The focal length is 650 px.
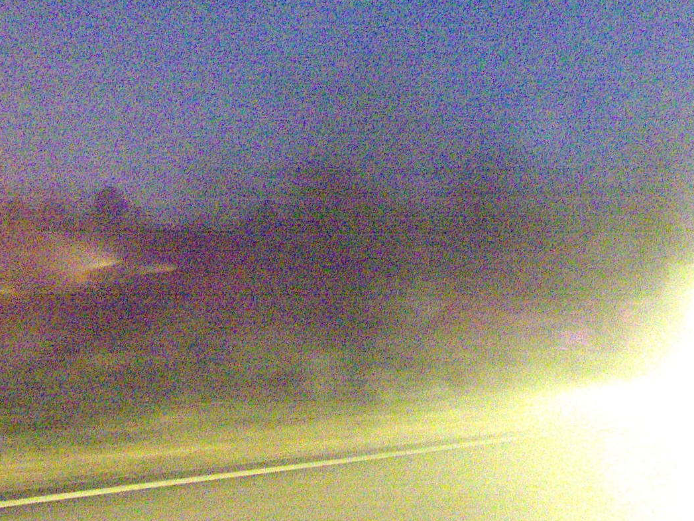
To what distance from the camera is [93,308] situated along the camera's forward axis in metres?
9.27

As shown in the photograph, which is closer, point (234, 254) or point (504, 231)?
point (234, 254)

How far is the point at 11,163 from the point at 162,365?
3.03 metres

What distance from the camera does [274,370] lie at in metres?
9.13

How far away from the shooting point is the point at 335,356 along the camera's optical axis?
32.2 ft

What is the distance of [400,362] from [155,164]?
4.59m

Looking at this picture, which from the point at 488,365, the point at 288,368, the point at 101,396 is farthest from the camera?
the point at 488,365

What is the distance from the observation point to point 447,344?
10959mm

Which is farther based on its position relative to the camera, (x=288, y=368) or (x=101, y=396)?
(x=288, y=368)

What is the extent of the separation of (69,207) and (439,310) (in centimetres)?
588

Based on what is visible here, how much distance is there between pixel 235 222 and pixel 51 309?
2846 mm

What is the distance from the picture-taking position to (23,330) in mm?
8266

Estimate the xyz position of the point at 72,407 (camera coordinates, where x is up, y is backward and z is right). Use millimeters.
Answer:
(-1587, -7371, -3064)

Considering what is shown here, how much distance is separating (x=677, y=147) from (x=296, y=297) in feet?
30.9

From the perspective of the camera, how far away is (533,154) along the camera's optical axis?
1266cm

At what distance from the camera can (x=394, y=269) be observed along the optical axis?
10814mm

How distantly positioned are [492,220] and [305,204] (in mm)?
3503

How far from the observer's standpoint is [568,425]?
714 cm

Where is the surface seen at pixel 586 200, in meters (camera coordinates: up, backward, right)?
(1.14, -12.95, 4.81)

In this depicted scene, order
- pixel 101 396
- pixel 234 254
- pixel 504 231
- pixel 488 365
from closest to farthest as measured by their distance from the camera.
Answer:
1. pixel 101 396
2. pixel 234 254
3. pixel 488 365
4. pixel 504 231

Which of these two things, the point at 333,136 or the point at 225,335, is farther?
the point at 333,136

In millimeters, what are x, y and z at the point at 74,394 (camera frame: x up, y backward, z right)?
(-1507, -7707, -3181)

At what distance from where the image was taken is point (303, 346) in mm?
9769
